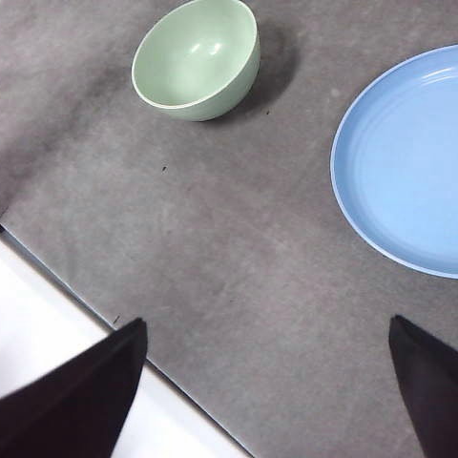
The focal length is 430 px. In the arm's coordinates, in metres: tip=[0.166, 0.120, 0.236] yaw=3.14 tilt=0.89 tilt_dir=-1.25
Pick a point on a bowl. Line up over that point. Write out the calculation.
Bowl: pixel (199, 56)
Going straight down, the gripper lands at: (376, 398)
Error right in the image ≈ -0.153 m
Error up in the image ≈ 0.355 m
Image right, in the arm's axes = (cos(yaw), sin(yaw)) = (cos(3.14), sin(3.14)) = (-1.000, 0.002)
Image up, in the arm's axes = (-sin(yaw), cos(yaw)) = (-0.002, -1.000)
Move = error right · image right + error up · image up = -0.153 · (-1.000, 0.002) + 0.355 · (-0.002, -1.000) = (0.152, -0.355) m
Goal = tip + move = (0.166, 0.120) + (0.152, -0.355) = (0.318, -0.235) m
Distance to move = √(0.152² + (-0.355)²) = 0.386 m
Lined up already (within 0.02 m)? 0.386 ≥ 0.02, so no
